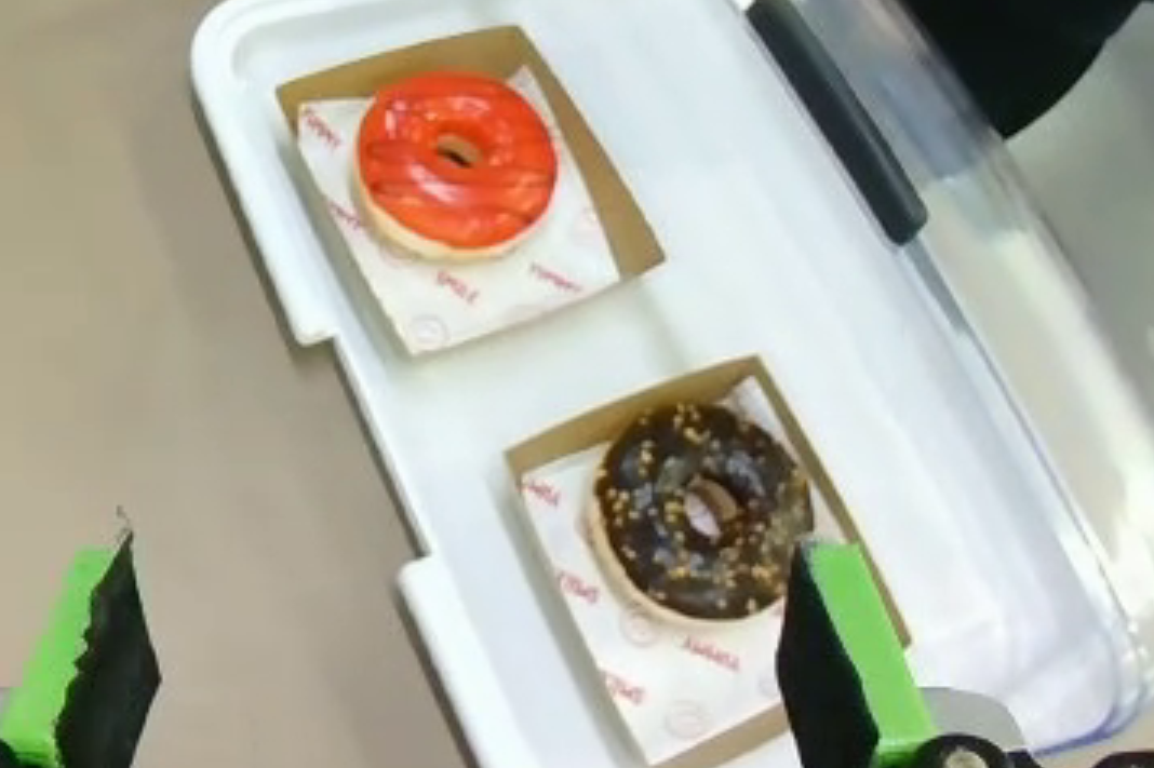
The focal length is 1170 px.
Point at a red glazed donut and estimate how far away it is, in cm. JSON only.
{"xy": [455, 170], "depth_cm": 50.5}
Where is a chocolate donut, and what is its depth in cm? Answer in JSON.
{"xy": [701, 510], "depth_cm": 45.0}
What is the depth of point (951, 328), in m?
0.34
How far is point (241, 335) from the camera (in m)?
0.49
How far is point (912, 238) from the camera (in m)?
0.33
